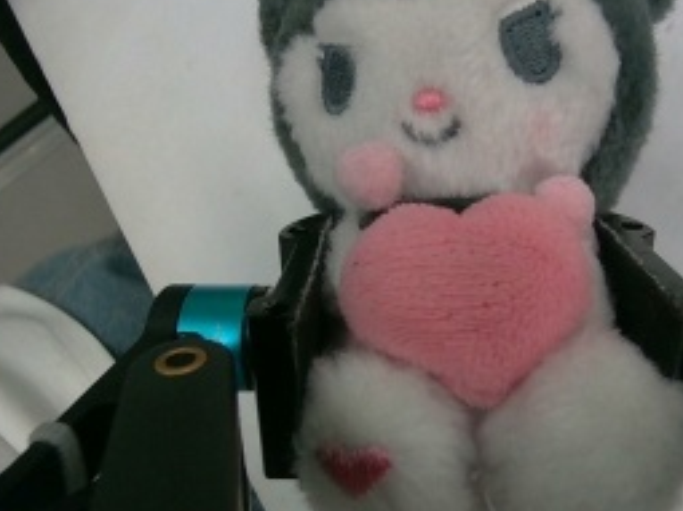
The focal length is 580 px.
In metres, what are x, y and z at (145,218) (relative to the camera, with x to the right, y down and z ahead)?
(-0.075, -0.015, 0.232)

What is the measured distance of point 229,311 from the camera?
0.273ft

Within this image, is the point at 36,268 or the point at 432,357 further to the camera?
the point at 36,268

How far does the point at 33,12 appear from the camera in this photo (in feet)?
1.062

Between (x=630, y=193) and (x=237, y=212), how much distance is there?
0.131 meters

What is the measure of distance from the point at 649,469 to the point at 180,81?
23.5cm

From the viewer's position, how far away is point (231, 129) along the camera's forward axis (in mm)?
228

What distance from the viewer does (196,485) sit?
53 millimetres

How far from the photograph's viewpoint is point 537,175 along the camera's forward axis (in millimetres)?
84

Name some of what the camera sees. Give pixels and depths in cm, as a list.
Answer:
- plush toy (462, 247): 7.2 cm

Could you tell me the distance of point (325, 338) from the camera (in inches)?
3.42

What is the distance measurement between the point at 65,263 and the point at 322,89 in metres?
0.272

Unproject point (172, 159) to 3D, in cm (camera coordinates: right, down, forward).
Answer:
(-6.6, -3.8, 23.7)

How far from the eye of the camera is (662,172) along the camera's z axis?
15.0 centimetres

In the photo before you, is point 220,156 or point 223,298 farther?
point 220,156

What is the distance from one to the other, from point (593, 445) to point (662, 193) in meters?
0.108

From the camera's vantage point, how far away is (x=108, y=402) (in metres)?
0.073
